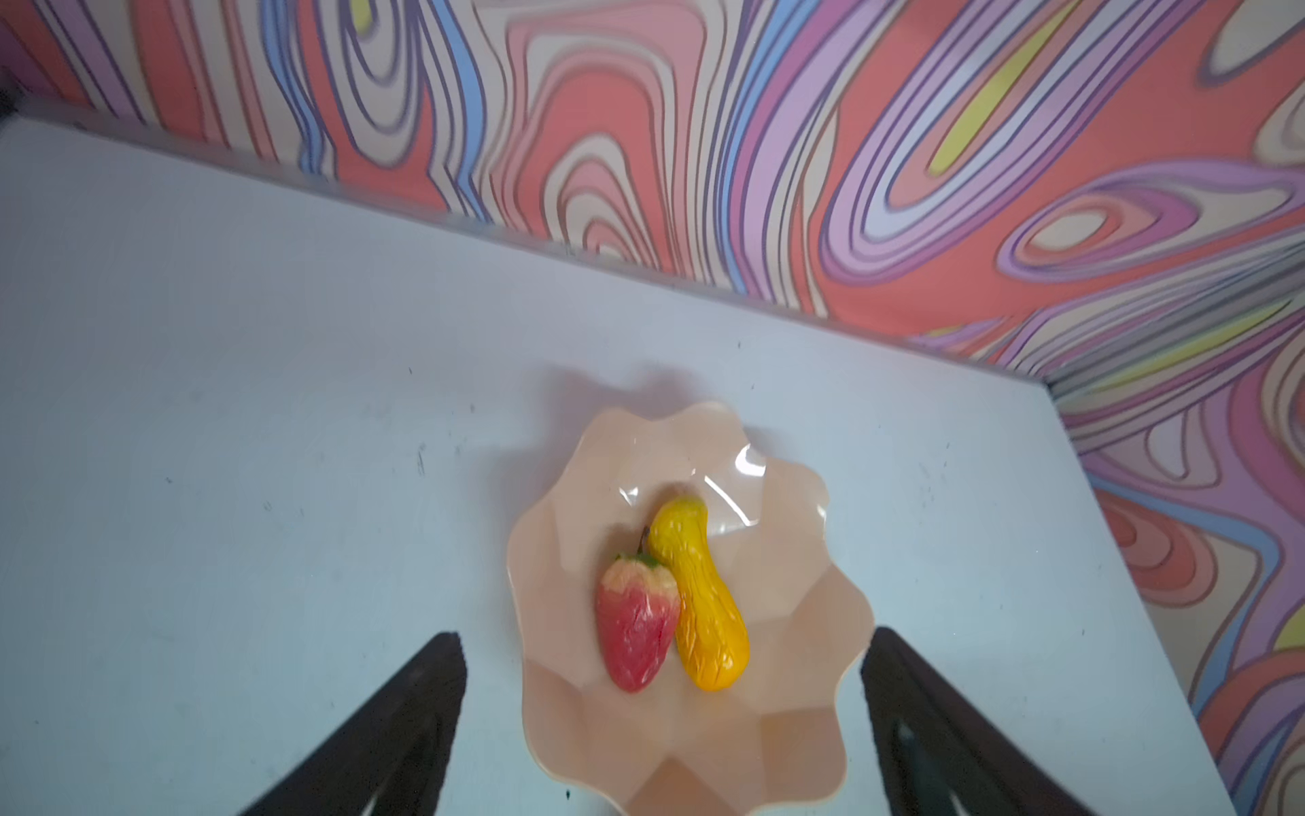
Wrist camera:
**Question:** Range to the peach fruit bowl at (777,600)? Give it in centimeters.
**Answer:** About 35.1 centimeters from the camera.

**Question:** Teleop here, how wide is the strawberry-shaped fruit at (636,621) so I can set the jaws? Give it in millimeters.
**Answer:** 52 millimeters, roughly.

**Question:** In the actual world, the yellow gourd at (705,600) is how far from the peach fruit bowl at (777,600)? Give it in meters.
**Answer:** Looks like 0.080 meters.

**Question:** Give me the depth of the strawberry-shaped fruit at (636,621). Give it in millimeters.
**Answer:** 279 millimeters.

